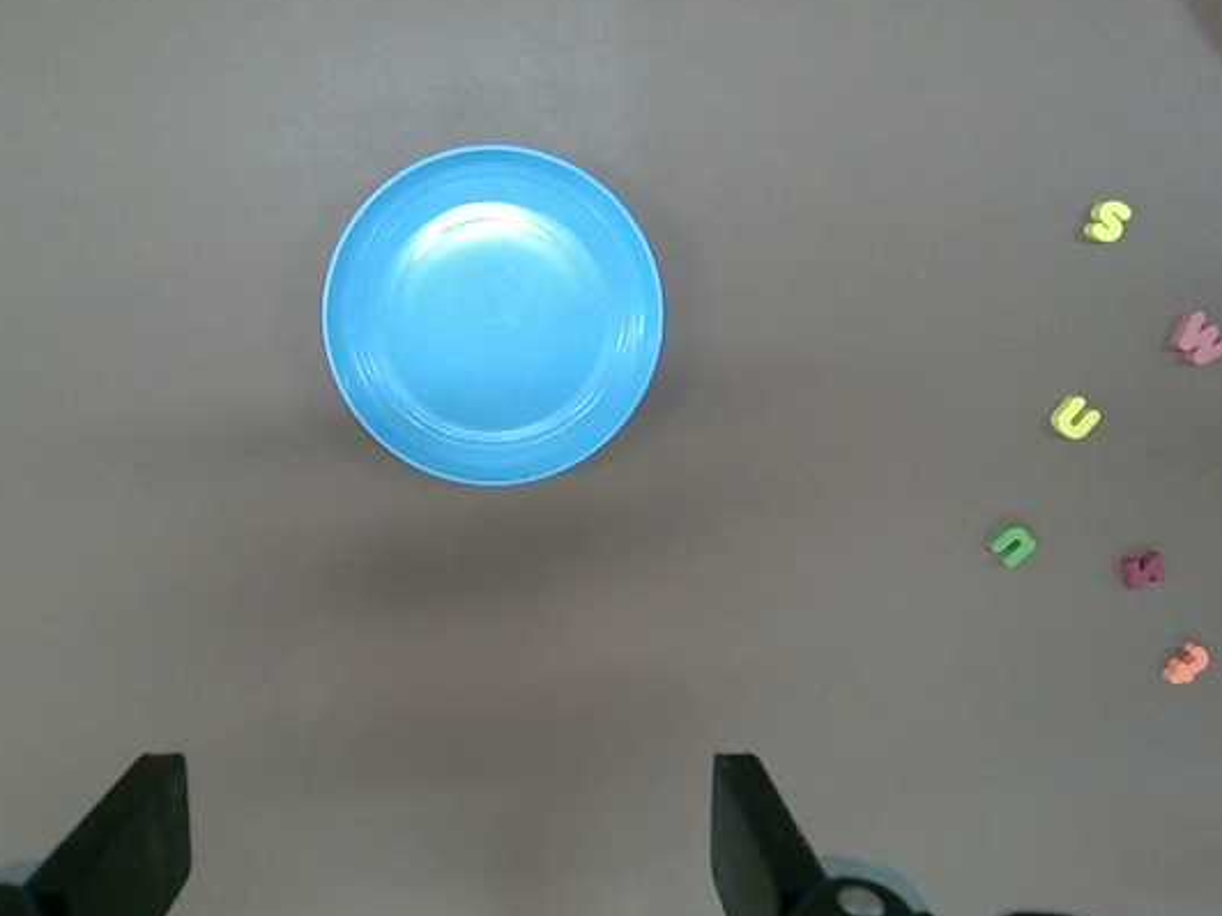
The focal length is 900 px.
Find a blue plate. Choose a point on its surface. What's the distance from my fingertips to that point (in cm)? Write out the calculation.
Where the fingertips would meet: pixel (452, 773), depth ≈ 16.4 cm
Blue plate: pixel (493, 309), depth ≈ 53.5 cm
Ahead = object depth - fingertip depth = 53.5 - 16.4 = 37.1 cm
Right of the fingertips ≈ 0.1 cm
Down from the fingertips ≈ -13.8 cm
Total distance = √(ahead² + right² + down²) = √(37.1² + 0.1² + (-13.8)²) = 39.6 cm
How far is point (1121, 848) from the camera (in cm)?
65.1
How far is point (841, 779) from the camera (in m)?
0.626
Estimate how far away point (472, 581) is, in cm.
58.0
